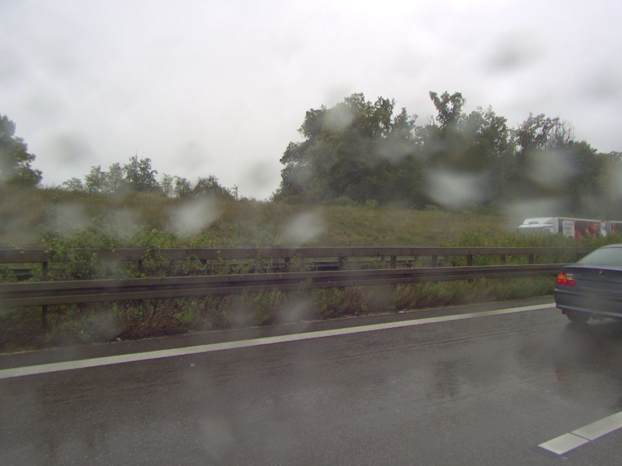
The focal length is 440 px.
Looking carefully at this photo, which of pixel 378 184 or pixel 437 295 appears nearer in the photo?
pixel 437 295

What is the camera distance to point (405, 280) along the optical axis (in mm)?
9755

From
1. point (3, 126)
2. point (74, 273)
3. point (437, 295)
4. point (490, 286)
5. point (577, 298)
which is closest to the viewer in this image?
point (74, 273)

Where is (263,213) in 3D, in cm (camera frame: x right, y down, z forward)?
(-443, -174, 4041)

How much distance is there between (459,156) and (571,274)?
76.4 metres

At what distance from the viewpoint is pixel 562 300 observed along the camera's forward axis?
24.0 ft

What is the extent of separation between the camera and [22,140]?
162ft

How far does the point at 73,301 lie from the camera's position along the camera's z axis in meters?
5.80

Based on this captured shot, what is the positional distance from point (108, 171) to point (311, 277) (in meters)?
34.9

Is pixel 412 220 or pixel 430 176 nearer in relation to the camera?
pixel 412 220

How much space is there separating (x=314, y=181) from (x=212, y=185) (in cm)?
1779

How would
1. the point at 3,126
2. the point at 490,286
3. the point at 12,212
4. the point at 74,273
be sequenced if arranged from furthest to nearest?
the point at 3,126 > the point at 12,212 > the point at 490,286 > the point at 74,273

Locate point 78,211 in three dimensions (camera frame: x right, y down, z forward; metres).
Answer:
(-16.86, -1.52, 30.52)

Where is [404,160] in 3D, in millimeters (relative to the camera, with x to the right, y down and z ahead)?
(14757, -11123, 70361)

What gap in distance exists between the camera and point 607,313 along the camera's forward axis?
686cm

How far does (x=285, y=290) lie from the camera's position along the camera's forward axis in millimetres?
7769

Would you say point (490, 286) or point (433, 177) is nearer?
point (490, 286)

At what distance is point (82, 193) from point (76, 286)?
31700mm

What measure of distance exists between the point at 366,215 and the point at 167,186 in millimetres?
21174

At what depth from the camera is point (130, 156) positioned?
62607 millimetres

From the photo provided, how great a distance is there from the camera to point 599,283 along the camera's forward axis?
699cm

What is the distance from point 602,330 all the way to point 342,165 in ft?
204

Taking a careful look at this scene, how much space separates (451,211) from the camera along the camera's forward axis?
201ft
